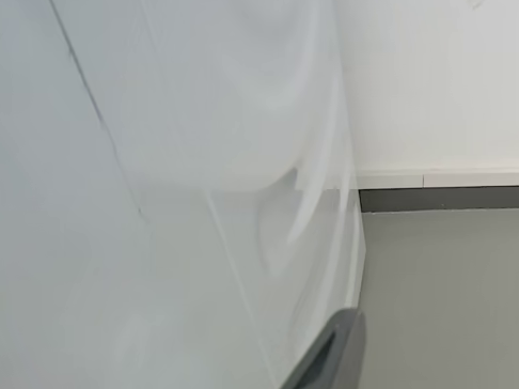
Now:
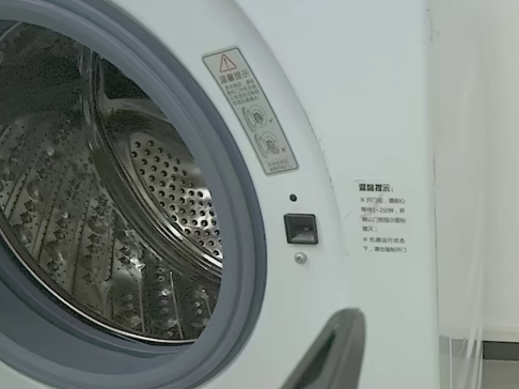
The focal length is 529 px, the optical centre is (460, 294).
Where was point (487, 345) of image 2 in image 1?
[366, 195]
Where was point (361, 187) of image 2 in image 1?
out of view
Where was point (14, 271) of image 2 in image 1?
out of view
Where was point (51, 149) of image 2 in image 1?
out of view
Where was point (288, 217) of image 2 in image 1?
out of view
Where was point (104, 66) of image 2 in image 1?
out of view
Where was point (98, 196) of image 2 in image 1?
out of view
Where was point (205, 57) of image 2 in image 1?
out of view
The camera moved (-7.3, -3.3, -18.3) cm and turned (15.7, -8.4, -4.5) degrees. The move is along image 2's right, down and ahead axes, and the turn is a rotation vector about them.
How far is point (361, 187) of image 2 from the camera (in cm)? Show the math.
In image 1: out of view, so can't triangulate
Depth by eye ≈ 33.9 cm
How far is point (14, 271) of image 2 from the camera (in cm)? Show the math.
In image 1: out of view, so can't triangulate
Depth by eye ≈ 52.1 cm
